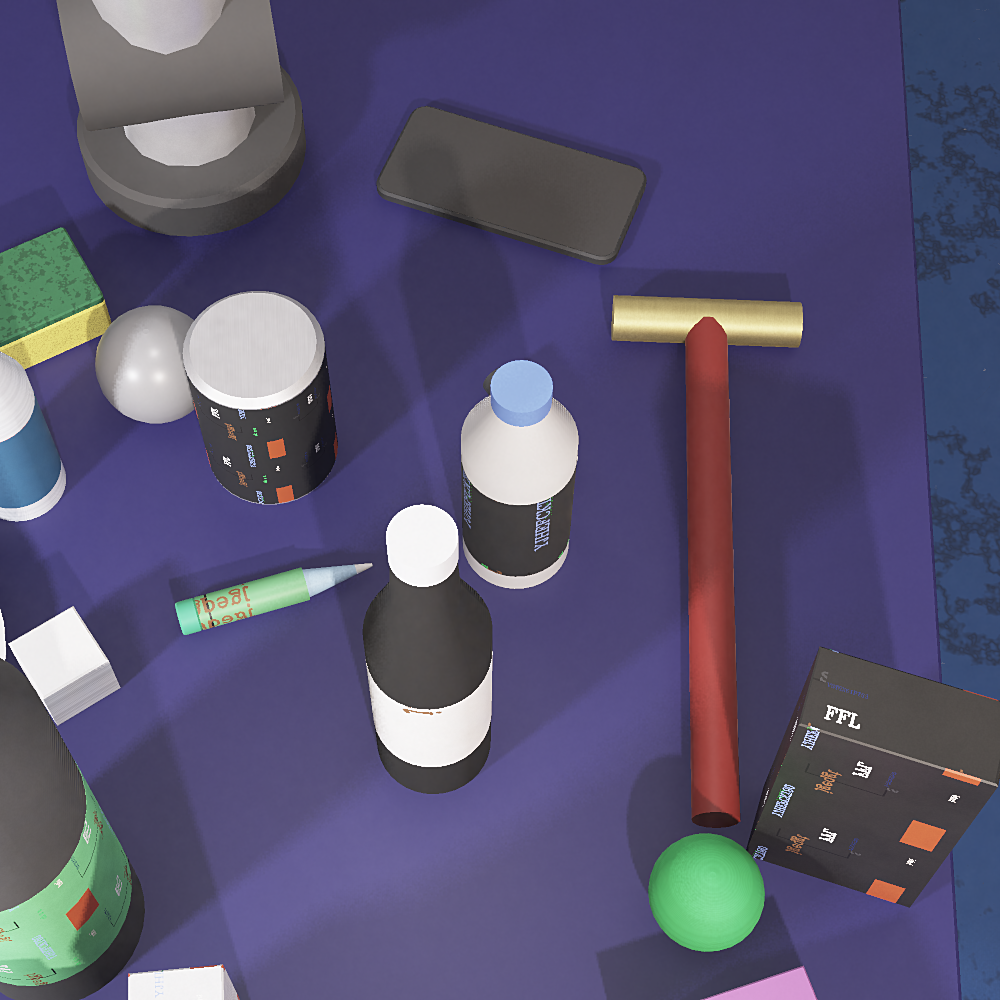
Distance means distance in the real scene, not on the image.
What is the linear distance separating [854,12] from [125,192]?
497 mm

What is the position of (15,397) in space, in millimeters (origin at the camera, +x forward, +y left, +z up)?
(933, 250, 53)

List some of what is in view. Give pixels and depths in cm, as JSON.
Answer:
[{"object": "cube", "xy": [65, 665], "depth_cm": 93.3}, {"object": "ball", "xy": [146, 364], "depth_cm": 99.4}]

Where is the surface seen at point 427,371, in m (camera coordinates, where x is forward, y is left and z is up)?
(1.067, 0.043, 0.076)

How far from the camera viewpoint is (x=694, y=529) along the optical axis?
994 millimetres

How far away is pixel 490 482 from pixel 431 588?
0.483 ft

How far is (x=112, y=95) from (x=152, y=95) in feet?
0.07

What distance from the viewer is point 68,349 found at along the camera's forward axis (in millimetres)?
1069

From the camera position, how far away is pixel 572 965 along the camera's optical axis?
0.90 meters

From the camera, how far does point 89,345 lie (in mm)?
1073

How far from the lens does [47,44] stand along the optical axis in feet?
3.89

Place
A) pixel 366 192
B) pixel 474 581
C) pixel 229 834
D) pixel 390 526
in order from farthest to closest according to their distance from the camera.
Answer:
1. pixel 366 192
2. pixel 474 581
3. pixel 229 834
4. pixel 390 526

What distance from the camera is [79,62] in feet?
3.27

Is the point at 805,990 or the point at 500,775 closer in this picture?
the point at 805,990

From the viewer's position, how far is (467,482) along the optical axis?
92.6 centimetres

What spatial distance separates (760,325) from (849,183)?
14.3 cm

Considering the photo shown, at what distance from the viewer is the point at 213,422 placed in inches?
37.56

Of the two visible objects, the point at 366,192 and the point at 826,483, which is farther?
the point at 366,192
